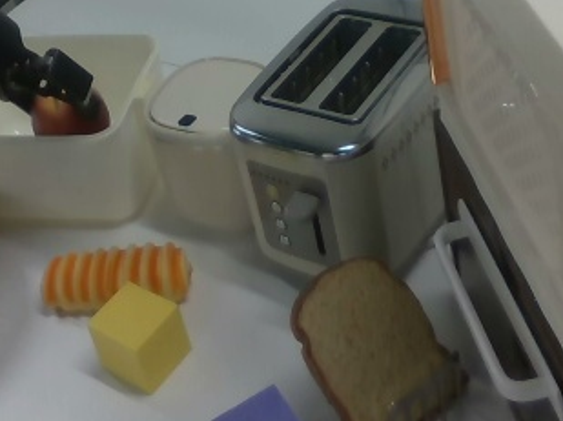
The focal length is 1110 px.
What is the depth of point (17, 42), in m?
1.05
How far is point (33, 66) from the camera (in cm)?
105.7
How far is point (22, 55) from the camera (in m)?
1.05
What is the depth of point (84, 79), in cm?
107.6
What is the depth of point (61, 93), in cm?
108.2
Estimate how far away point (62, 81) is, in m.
1.05
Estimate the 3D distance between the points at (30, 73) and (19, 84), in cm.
2.0
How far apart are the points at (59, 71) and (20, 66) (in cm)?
3.8
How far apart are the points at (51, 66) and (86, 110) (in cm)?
8.5
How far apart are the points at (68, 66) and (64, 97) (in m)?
0.04
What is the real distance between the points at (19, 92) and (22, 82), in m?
0.09
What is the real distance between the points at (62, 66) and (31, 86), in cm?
4.5
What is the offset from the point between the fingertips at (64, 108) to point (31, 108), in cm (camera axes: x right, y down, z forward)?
-3.7, 0.1, 1.9
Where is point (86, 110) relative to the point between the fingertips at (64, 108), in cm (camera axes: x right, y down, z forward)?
2.7, 0.0, -4.3
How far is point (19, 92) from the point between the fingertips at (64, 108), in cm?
5.1
